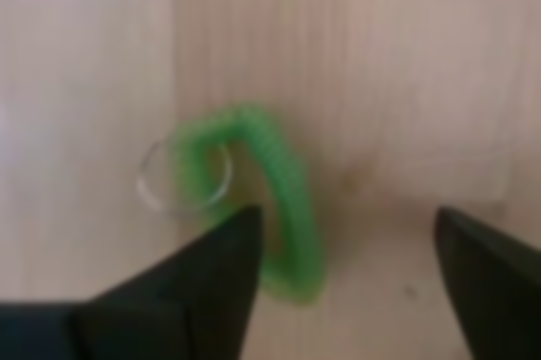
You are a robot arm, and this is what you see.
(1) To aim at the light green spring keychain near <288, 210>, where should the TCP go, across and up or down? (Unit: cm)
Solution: 1.7 left, 0.6 up
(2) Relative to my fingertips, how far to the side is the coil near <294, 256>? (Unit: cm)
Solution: 1.6 left
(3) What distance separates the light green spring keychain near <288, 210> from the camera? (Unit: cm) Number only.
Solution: 11.0
